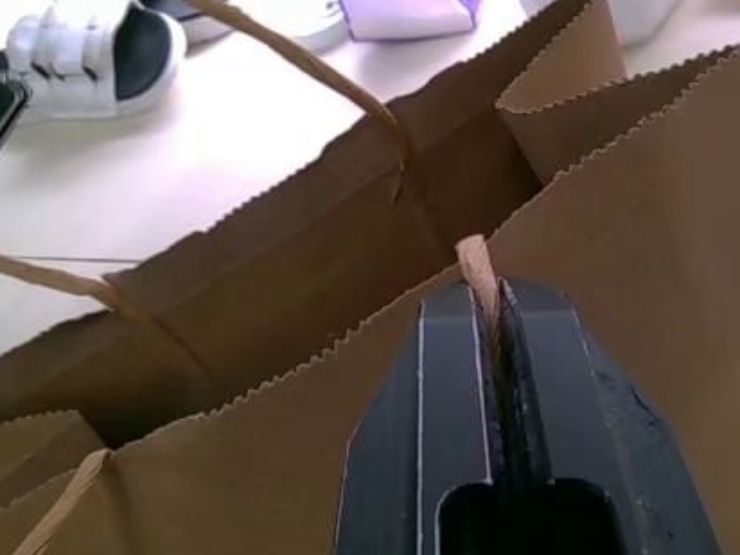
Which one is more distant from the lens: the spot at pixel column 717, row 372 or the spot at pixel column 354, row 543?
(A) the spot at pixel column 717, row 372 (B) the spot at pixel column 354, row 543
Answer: A
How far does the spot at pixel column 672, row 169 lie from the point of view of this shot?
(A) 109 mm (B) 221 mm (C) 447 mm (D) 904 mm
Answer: A
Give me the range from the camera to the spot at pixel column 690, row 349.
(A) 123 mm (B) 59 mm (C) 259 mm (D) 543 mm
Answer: A
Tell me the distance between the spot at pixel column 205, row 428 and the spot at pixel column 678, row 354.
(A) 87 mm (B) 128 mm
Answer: A
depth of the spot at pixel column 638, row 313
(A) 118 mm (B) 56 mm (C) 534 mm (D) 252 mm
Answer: A
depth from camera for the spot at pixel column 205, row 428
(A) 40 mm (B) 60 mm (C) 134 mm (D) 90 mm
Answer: C
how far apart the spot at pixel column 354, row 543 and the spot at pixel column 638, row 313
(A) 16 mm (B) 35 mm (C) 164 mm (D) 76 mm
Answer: D
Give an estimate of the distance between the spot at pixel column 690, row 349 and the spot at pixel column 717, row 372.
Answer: 9 mm
